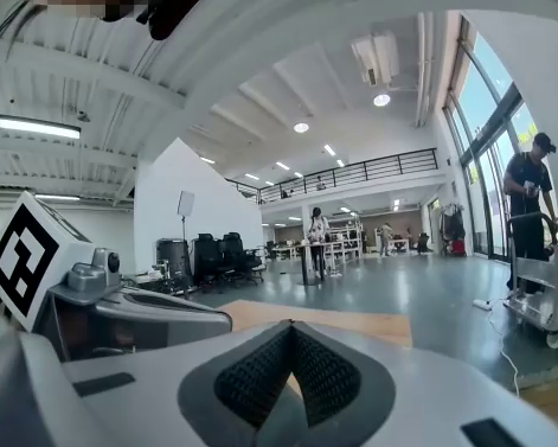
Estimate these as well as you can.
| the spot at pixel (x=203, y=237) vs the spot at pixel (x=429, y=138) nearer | spot at pixel (x=203, y=237) |
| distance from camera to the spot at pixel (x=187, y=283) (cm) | 189 |
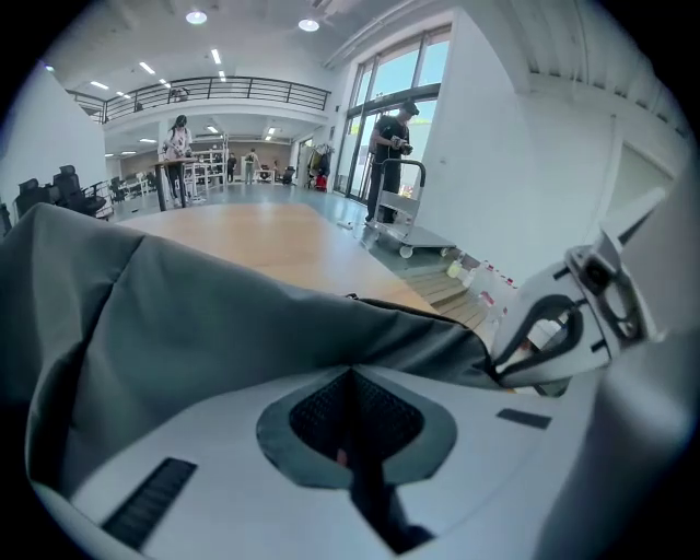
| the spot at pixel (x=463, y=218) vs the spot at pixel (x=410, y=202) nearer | spot at pixel (x=410, y=202) |
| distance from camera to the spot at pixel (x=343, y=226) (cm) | 206 |
